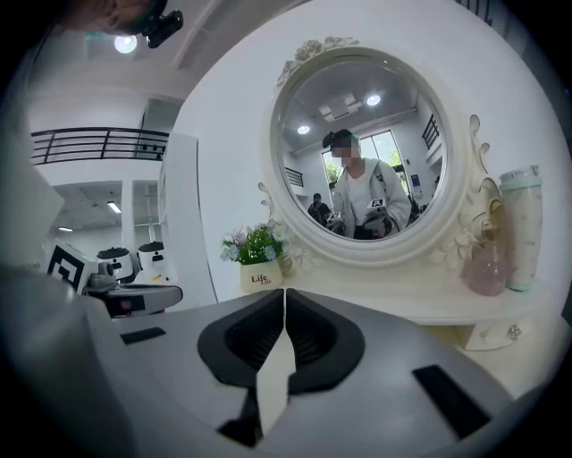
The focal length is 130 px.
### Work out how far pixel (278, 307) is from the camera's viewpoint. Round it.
I'd estimate 9 cm.

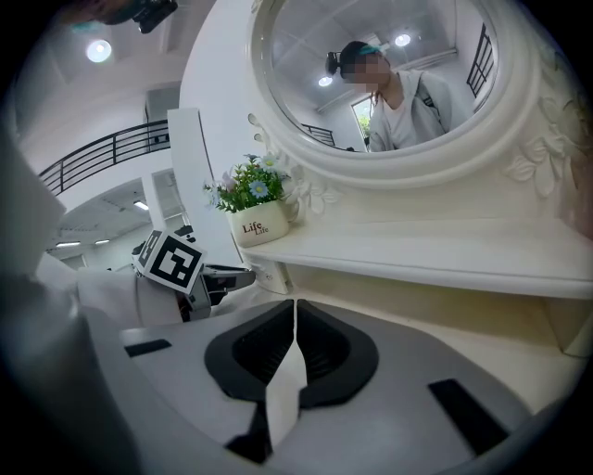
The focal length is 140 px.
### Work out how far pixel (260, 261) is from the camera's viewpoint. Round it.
I'd estimate 26 cm.

